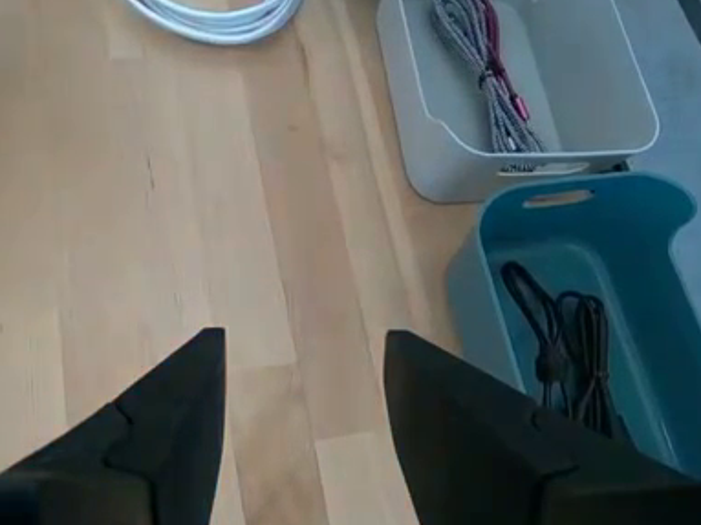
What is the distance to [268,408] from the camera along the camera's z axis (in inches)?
13.97

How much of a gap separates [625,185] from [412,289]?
0.139 metres

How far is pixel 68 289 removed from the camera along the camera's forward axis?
346 mm

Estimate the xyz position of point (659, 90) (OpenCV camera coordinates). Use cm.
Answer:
(81.7, -46.2, 172.9)

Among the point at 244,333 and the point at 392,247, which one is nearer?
the point at 244,333

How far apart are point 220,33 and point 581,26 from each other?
25.9 centimetres

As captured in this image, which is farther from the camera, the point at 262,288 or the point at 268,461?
the point at 262,288

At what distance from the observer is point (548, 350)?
0.398 m

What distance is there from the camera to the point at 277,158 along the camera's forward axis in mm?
413

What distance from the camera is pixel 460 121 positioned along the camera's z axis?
0.455m

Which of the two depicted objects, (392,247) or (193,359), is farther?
(392,247)

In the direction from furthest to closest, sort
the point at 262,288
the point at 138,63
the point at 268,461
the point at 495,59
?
the point at 495,59 > the point at 138,63 > the point at 262,288 > the point at 268,461

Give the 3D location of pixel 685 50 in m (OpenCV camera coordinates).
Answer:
(0.919, -0.592, 1.803)

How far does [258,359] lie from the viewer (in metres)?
0.363

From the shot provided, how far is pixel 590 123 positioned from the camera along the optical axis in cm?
44.9

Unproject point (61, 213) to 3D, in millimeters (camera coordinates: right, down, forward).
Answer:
(-187, -32, 361)

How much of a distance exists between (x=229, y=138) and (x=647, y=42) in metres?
1.722

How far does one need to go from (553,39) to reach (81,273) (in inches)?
15.22

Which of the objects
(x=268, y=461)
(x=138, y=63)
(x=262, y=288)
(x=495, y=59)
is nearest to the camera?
(x=268, y=461)

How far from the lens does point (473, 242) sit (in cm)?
34.2

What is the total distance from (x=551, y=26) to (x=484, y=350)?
27.4 centimetres

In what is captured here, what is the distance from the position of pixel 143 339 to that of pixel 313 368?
0.106 meters

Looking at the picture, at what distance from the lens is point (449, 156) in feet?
1.228
